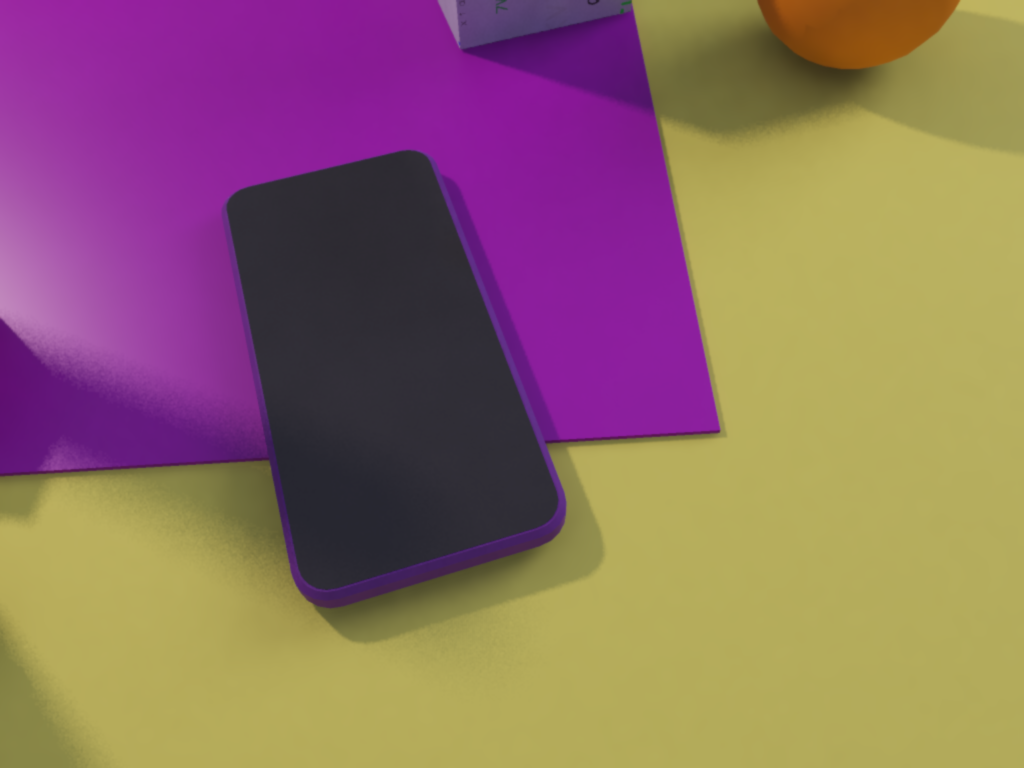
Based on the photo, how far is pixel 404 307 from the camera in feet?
0.86

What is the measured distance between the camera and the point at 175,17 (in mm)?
351

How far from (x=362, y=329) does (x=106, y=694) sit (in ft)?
0.36

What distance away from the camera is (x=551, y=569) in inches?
8.95

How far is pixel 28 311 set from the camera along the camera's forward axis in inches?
10.80

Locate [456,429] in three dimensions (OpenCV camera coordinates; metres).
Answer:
(-0.014, 0.012, 0.239)

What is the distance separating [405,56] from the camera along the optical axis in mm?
335

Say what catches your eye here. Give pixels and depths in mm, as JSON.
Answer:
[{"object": "phone", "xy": [383, 381], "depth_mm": 247}]

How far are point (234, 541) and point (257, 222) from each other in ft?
0.33

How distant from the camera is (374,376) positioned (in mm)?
248

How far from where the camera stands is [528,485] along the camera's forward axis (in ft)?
0.75

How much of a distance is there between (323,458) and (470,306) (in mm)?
60

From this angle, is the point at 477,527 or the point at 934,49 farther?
the point at 934,49

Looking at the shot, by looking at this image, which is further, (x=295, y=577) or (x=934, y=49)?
(x=934, y=49)

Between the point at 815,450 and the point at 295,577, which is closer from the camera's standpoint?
the point at 295,577

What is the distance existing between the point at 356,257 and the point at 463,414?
63mm

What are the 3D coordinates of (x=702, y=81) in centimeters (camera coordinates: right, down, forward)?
(6.6, -10.6, 32.6)

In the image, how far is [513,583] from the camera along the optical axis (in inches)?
8.89
